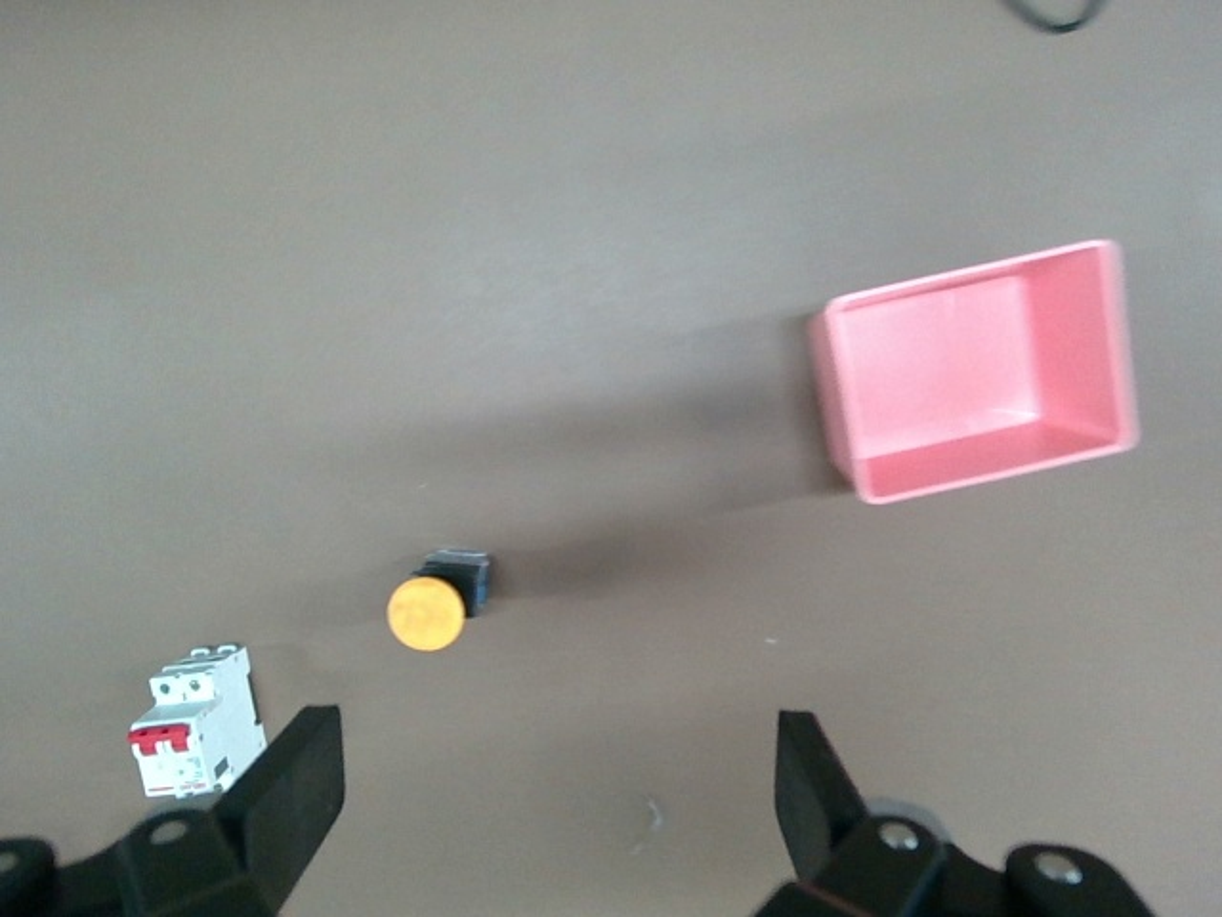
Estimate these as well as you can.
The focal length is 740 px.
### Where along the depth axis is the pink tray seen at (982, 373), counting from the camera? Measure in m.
0.44 m.

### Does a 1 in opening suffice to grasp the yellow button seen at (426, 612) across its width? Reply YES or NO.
NO.

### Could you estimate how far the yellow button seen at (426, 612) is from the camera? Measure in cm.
38 cm.

